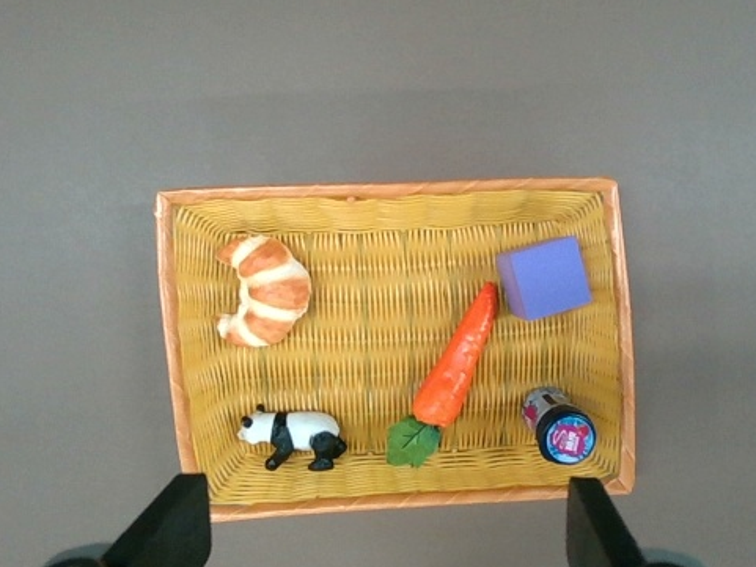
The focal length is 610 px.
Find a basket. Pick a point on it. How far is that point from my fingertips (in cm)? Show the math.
Where the fingertips would meet: pixel (388, 513), depth ≈ 16.4 cm
Basket: pixel (398, 256), depth ≈ 57.9 cm
Ahead = object depth - fingertip depth = 57.9 - 16.4 = 41.5 cm
Right of the fingertips ≈ -1.6 cm
Down from the fingertips ≈ -8.7 cm
Distance = √(ahead² + right² + down²) = √(41.5² + (-1.6)² + (-8.7)²) = 42.4 cm
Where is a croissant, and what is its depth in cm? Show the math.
Position in the image: (275, 291)
Opposite edges: (264, 237), (264, 346)
Span in the image = 346 - 237 = 109 px
Physical span ≈ 9.5 cm
Distance = focal length · physical span / span in the image = 610 · 9.5 / 109 = 53.2 cm
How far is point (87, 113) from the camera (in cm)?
55.4
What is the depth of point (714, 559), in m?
0.623
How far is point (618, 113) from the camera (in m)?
0.593
